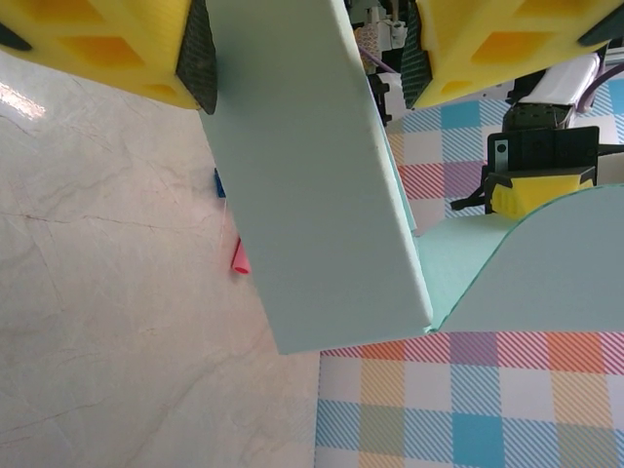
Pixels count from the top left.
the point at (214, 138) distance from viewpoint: 4 in
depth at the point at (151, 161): 12 in
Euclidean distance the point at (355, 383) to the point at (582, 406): 16 in
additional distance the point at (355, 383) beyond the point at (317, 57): 27 in
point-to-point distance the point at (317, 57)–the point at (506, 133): 9 in
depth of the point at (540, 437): 26 in
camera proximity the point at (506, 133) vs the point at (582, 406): The point at (506, 133)
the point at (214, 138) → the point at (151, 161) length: 9 in
